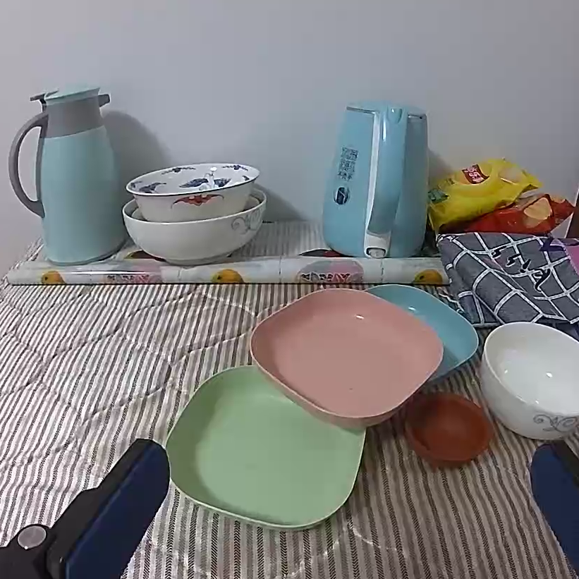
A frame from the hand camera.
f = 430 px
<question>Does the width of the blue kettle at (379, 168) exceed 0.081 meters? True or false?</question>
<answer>true</answer>
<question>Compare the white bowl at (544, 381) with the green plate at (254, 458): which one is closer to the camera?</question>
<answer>the green plate</answer>
